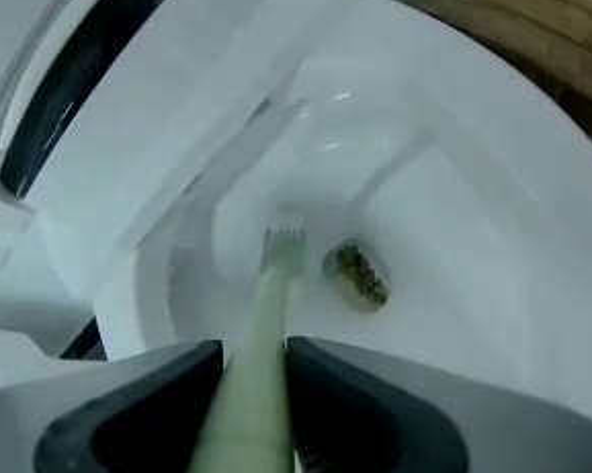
How far does the spot at column 506, row 265 sit from the spot at column 289, row 125? Report lengths in mm. Answer: 251
Could you work out the distance between the spot at column 429, row 209 and the spot at column 263, row 27? Report lengths in mm. Answer: 229
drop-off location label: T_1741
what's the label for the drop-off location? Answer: the drop-off location label is T_1741.
Verify: the spot at column 148, row 347 has smaller depth from the camera than the spot at column 263, row 27. Answer: no
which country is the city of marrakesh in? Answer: marrakesh is in morocco.
Distance, the toilet bowl at column 529, row 289 to the spot at column 148, row 347? Report lengths in mm. Answer: 311
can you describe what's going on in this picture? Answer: a gripper is holding a pale green tool with bristles over a white toilet bowl that has a dark brownish clump in it.
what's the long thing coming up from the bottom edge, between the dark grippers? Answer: a pale green brush-like tool
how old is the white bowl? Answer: can't tell from the photo
